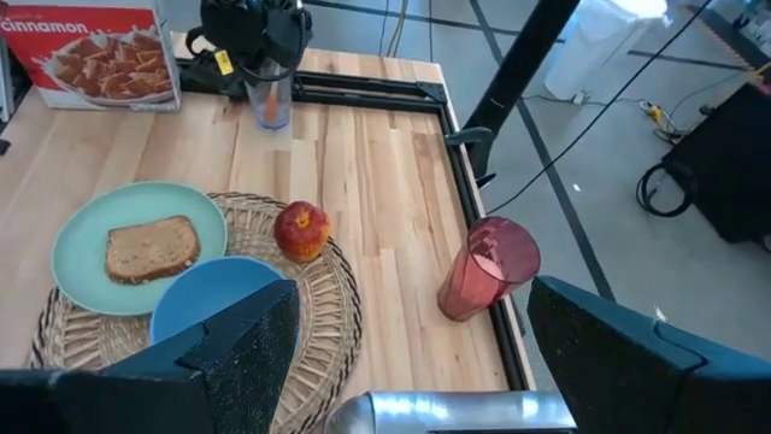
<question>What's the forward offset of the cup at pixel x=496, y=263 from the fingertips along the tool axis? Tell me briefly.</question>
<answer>32.2 cm from the fingertips.</answer>
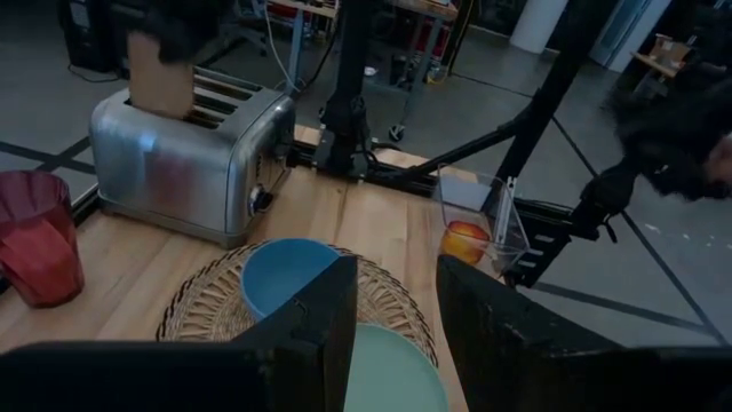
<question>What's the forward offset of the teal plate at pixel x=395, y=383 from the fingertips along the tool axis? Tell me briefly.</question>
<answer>27.3 cm from the fingertips.</answer>
